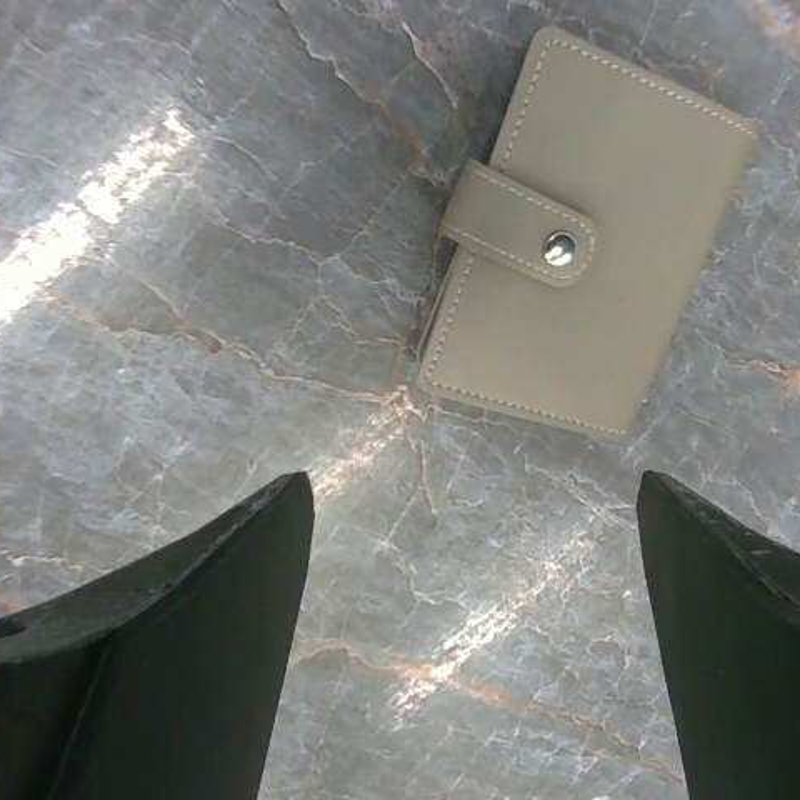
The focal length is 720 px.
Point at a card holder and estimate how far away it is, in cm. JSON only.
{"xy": [582, 220], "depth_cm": 20.0}
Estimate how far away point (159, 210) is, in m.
0.190
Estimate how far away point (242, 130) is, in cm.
18.9
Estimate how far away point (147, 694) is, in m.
0.076
